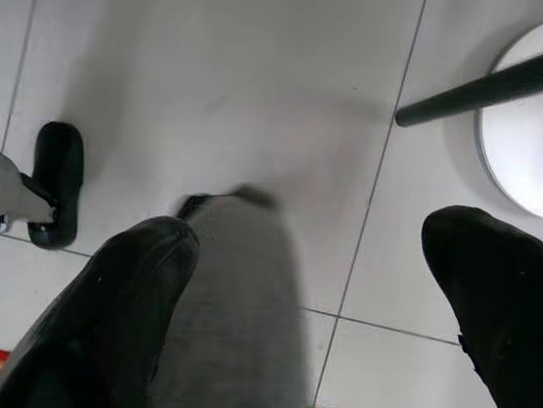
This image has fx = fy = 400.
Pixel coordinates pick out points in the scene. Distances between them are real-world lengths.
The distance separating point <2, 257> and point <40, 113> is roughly 23.3 centimeters.
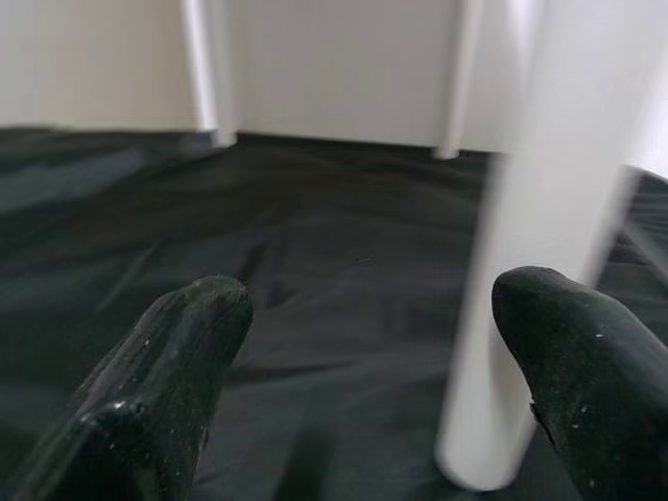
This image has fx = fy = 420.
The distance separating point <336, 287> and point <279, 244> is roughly 7.1 centimeters.
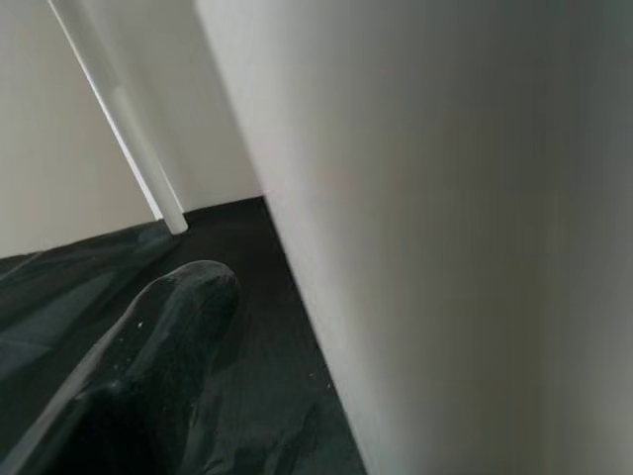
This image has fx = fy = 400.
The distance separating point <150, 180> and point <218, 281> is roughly 58.8 centimeters.
